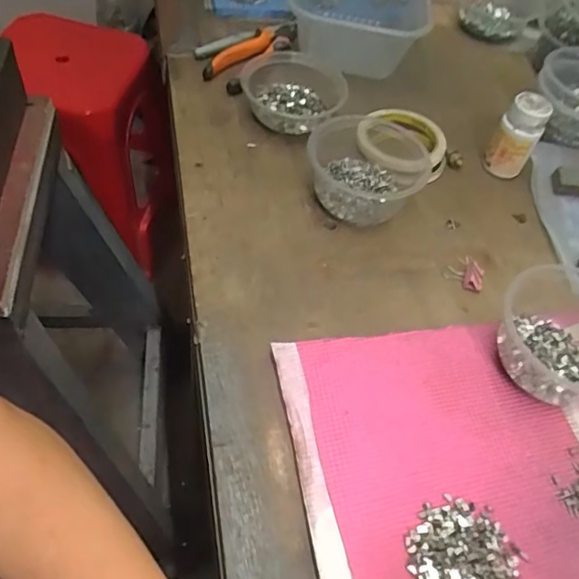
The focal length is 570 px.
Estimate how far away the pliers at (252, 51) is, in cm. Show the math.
Opposite edges: (203, 70), (296, 27)
Real size across the view ≈ 12.6 cm
Apparent size = sqrt((296 - 203)^2 + (70 - 27)^2) = 102 px
Distance from the camera = focal length * real size / apparent size = 570 * 12.6 / 102 = 70.4 cm
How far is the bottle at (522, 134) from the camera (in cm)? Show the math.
Opposite edges: (538, 93), (495, 176)
Real size across the view ≈ 10.0 cm
Apparent size = sqrt((538 - 495)^2 + (176 - 93)^2) = 93 px
Distance from the camera = focal length * real size / apparent size = 570 * 10.0 / 93 = 61.3 cm
